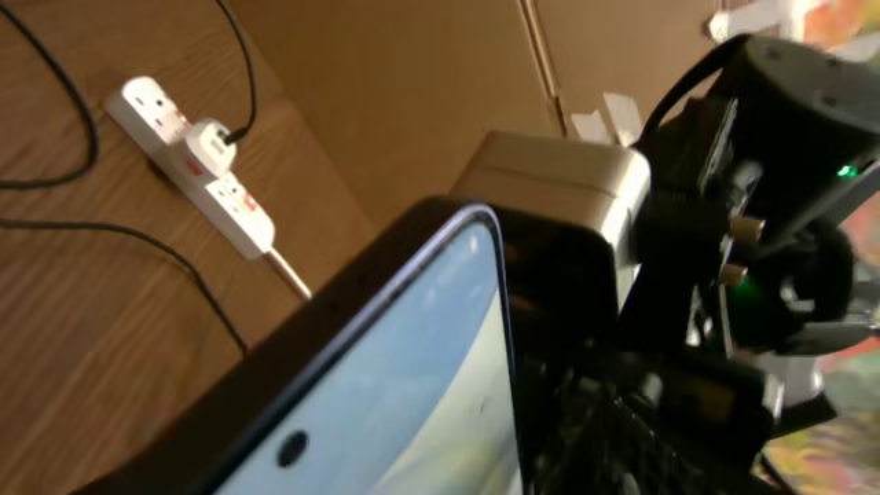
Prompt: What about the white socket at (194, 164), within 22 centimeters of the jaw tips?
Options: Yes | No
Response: No

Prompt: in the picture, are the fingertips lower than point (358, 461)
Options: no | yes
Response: no

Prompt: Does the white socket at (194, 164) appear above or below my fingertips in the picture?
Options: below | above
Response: above

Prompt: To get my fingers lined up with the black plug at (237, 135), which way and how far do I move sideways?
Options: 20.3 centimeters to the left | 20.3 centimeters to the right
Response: 20.3 centimeters to the left

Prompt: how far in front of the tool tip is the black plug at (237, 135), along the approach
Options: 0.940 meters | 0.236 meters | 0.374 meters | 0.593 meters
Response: 0.374 meters

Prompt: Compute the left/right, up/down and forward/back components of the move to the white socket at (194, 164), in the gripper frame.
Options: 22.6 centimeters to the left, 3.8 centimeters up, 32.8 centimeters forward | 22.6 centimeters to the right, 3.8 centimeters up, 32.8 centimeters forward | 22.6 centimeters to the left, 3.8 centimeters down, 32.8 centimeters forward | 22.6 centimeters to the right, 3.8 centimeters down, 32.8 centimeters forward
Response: 22.6 centimeters to the left, 3.8 centimeters down, 32.8 centimeters forward

